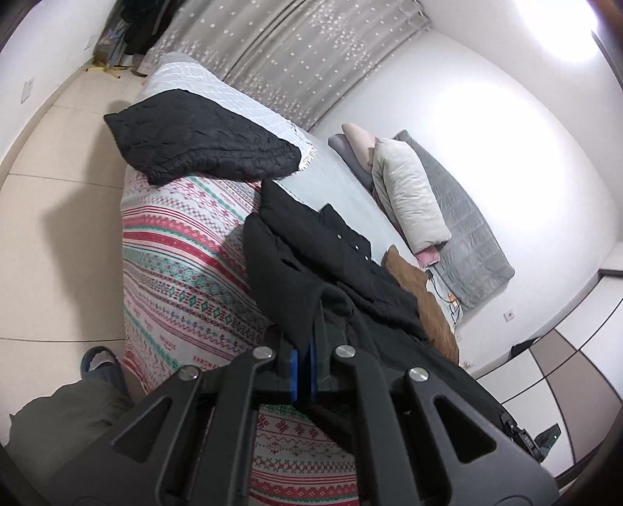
Prompt: Give the depth of the surface at (118, 287) relative to the camera.
[a] 1665 millimetres
[b] 1142 millimetres
[c] 783 millimetres
[d] 537 millimetres
Response: d

Prompt: Estimate the true distance between the surface at (162, 178) and the surface at (353, 206).
[a] 957 millimetres
[b] 504 millimetres
Response: a

Prompt: Which is at less depth: the surface at (145, 229) or the surface at (284, 169)?
[a] the surface at (284, 169)
[b] the surface at (145, 229)
Response: b

